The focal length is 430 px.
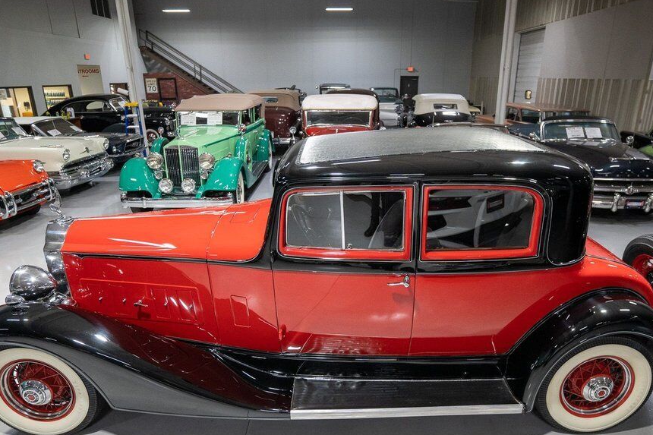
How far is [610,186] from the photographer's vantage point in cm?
609

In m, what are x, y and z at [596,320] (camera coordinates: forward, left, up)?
(2.20, -1.44, -0.55)

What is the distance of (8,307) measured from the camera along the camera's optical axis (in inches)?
96.9

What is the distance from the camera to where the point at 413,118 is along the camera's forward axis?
41.8 ft

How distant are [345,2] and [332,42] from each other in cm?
190

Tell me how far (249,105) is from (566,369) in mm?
7700

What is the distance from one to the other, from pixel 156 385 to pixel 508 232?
2060 millimetres

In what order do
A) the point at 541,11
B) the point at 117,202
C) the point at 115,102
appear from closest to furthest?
the point at 117,202, the point at 115,102, the point at 541,11

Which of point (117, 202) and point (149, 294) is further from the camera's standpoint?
point (117, 202)

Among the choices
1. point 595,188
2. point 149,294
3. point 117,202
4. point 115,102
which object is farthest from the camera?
point 115,102

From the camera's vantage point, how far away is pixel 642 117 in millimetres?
10718

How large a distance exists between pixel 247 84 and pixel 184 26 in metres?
3.99

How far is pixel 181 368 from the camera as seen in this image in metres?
2.39

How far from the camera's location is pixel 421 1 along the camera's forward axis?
21631 millimetres

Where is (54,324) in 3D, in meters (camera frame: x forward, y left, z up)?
(2.31, 1.44, -0.57)

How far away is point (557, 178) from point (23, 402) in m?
3.27

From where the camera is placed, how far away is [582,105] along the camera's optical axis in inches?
521

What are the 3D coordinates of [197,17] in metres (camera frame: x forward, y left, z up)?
(22.06, 6.26, 9.72)

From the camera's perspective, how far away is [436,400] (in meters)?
2.28

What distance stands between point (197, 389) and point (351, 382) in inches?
33.7

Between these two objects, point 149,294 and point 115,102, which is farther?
point 115,102

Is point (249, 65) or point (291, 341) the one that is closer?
point (291, 341)

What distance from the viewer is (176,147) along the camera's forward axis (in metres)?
6.75
